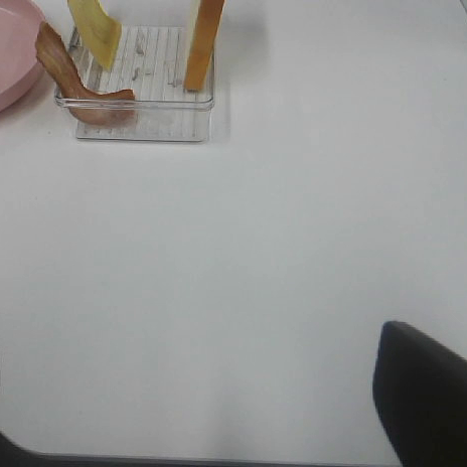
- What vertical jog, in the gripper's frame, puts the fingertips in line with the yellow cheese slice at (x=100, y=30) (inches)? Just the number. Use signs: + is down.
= -2.9
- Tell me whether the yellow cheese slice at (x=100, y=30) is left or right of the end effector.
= left
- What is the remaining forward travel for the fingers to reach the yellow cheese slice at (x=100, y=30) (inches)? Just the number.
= 17.1
